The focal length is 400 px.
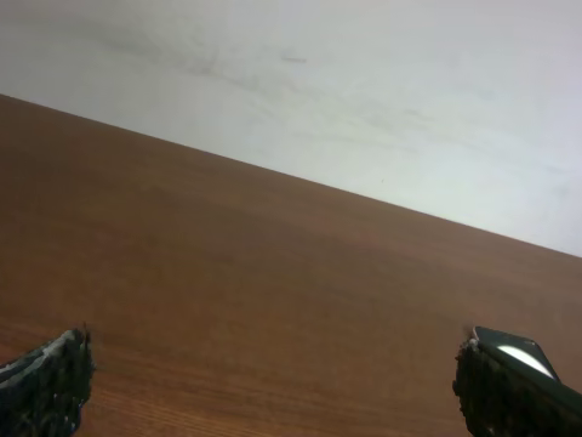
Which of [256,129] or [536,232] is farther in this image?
[536,232]

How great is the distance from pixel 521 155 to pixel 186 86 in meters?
0.506

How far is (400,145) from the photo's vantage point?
594 mm

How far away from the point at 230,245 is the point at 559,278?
48.2 cm

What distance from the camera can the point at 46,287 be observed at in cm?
31.1

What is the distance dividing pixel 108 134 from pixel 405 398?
0.528 meters

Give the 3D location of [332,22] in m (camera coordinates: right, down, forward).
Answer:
(0.055, -0.260, 0.522)

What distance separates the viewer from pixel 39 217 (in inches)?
15.01

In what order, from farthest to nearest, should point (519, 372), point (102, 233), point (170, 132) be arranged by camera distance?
point (170, 132)
point (102, 233)
point (519, 372)

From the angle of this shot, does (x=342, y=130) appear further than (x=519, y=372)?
Yes

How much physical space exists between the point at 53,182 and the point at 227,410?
0.333 metres

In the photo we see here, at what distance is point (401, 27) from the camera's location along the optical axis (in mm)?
518

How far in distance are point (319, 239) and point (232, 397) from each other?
0.819ft

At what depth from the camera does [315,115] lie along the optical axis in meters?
0.583

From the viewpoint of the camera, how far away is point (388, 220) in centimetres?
59.0

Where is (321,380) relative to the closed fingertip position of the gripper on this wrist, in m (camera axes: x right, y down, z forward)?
(0.027, 0.093, 0.213)

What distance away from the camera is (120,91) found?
0.586 m

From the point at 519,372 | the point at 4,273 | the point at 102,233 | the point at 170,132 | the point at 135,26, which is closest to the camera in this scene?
the point at 519,372

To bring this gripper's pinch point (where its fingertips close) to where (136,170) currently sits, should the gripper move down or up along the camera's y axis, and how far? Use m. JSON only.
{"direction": "up", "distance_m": 0.097}

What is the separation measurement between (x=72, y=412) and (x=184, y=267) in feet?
0.972

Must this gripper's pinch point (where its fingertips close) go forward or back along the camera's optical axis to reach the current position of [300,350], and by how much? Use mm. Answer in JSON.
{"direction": "forward", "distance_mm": 234}

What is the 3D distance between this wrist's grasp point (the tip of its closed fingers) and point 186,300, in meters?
0.265

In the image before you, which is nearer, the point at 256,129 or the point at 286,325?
the point at 286,325

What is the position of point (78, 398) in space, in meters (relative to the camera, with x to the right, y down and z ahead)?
(-0.049, 0.041, 0.089)

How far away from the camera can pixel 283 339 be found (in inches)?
13.13

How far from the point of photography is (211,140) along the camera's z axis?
0.613m

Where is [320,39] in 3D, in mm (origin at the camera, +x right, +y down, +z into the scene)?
(40, -242, 532)
